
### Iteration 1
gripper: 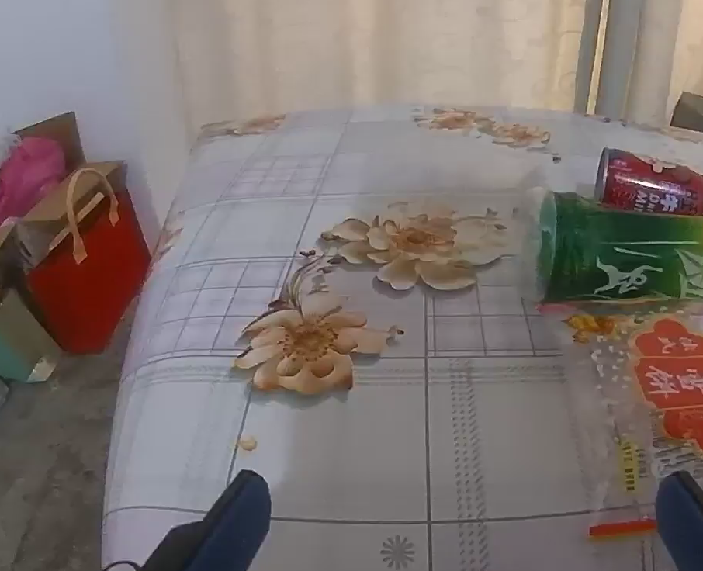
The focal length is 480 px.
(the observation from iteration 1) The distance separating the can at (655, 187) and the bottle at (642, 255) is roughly 11.1 cm.
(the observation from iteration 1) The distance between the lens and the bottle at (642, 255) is 23.1 cm.

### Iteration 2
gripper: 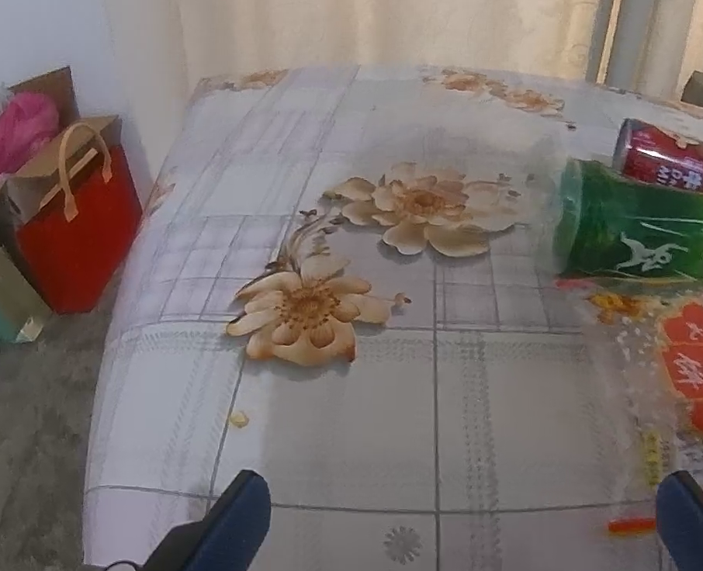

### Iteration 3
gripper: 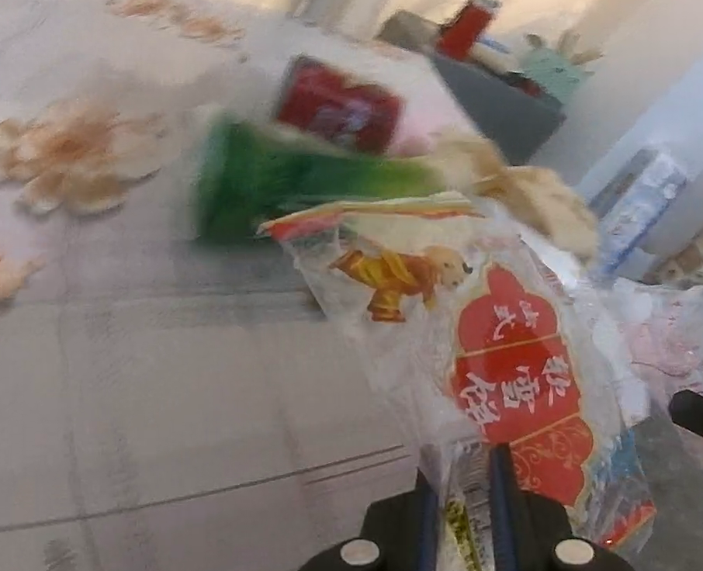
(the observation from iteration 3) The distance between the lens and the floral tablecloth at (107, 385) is 18.5 cm.
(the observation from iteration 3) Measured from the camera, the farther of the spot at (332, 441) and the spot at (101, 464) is the spot at (332, 441).
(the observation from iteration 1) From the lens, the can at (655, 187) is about 30.1 cm away.
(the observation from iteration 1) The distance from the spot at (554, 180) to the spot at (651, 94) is 82.6 cm.
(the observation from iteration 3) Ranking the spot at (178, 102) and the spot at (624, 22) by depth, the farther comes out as the spot at (624, 22).
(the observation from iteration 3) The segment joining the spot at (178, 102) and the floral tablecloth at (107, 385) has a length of 24.2 cm.
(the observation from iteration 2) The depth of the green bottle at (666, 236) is 21.0 cm.
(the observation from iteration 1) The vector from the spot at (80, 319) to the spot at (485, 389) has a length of 102.0 cm.
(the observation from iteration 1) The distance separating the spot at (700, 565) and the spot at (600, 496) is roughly 13.0 cm.
